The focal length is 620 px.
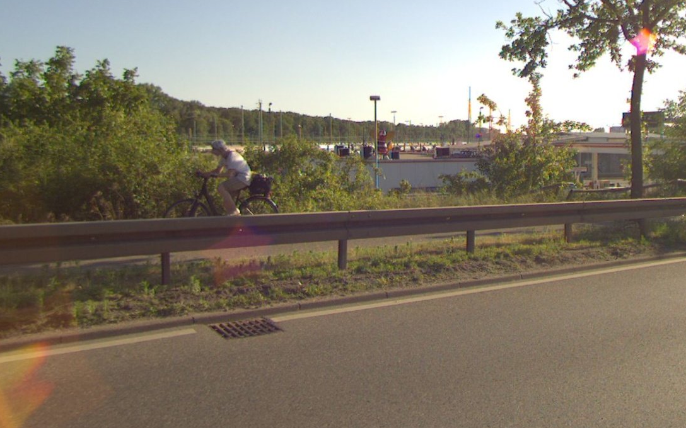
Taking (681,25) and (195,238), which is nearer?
(195,238)

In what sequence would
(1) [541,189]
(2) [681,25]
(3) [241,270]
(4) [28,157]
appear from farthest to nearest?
(1) [541,189]
(2) [681,25]
(4) [28,157]
(3) [241,270]

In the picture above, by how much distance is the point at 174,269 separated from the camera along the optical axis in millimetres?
6891

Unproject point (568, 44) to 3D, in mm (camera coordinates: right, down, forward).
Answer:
(4361, -3150, 11441)

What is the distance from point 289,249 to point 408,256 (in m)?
1.60

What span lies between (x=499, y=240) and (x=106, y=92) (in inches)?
328

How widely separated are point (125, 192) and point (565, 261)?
21.5ft

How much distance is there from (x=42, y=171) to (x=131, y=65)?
3849mm

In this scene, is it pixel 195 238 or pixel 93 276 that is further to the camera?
pixel 93 276

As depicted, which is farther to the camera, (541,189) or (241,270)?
(541,189)

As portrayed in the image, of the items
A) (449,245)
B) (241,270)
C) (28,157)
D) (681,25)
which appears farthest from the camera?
(681,25)

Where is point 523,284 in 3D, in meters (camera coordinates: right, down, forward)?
(2.10, 0.79, 7.11)

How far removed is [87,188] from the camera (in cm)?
1007

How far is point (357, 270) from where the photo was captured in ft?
22.7

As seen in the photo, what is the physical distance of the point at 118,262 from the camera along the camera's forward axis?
7956 mm

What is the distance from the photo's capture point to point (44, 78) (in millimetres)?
13463

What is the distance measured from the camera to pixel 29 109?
41.0 feet

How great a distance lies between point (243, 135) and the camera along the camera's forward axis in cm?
1266

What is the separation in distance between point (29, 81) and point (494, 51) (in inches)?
355

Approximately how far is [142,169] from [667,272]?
7836 millimetres

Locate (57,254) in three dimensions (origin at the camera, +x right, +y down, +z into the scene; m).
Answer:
(-2.34, 0.31, 5.44)

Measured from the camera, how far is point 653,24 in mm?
10684

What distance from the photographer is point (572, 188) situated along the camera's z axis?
51.1 feet
